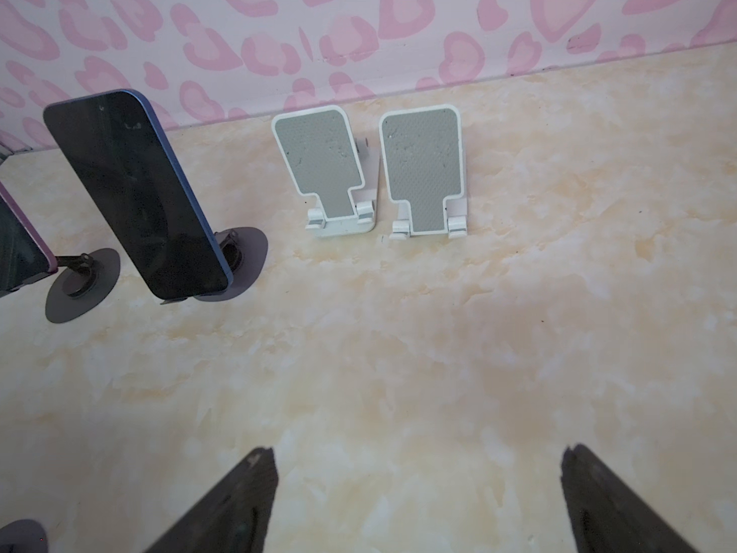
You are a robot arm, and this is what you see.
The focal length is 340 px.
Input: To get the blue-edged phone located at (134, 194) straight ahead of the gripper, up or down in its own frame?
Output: up
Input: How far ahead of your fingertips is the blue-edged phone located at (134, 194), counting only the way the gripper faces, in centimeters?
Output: 18.5
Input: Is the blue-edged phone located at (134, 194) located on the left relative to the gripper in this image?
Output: Yep
